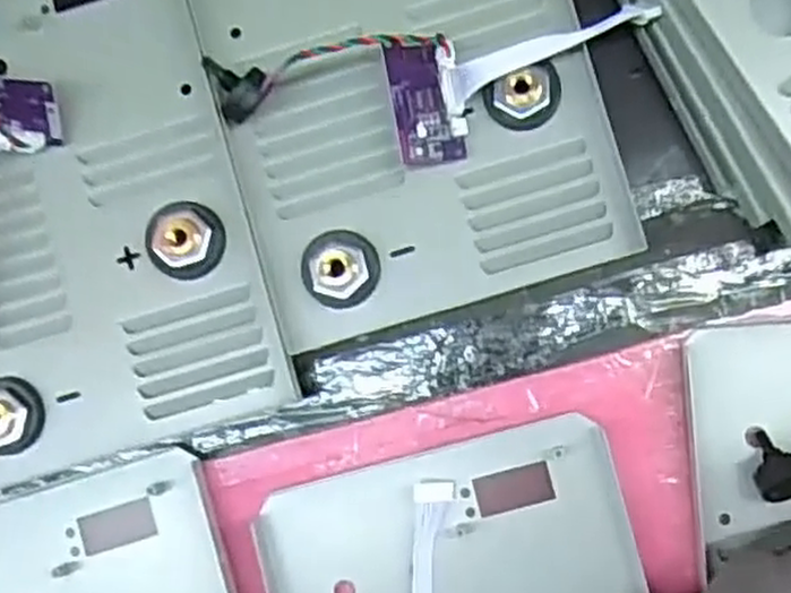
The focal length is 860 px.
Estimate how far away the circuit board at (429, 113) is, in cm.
41.3
